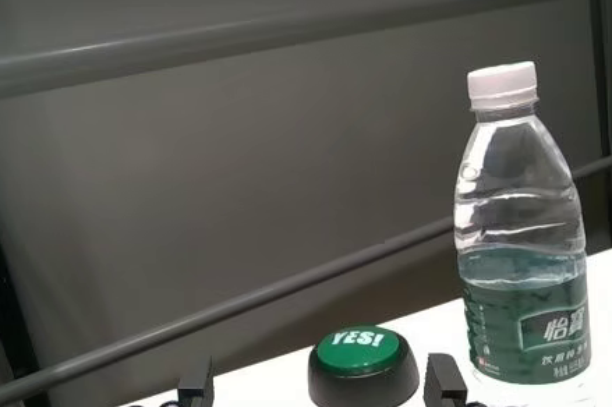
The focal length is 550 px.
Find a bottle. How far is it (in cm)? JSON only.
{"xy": [520, 239], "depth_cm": 26.4}
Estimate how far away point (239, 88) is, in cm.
86.6
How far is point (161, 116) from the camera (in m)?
0.822
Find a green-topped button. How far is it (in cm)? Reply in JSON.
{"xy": [358, 350], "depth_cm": 40.2}
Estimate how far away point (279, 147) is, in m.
0.912
